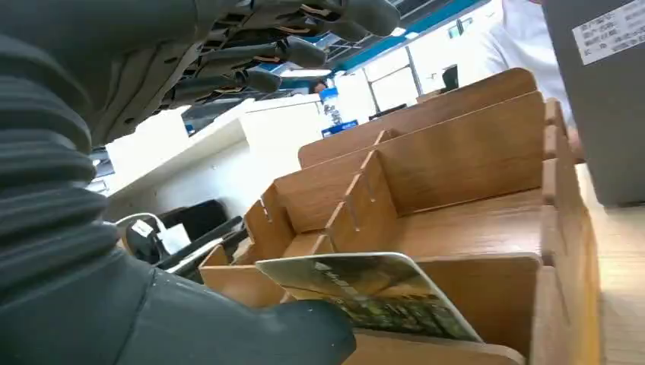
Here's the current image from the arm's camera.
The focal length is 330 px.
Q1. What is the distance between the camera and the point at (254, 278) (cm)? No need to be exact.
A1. That's 18 cm.

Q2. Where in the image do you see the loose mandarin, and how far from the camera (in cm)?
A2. There isn't a loose mandarin in this view.

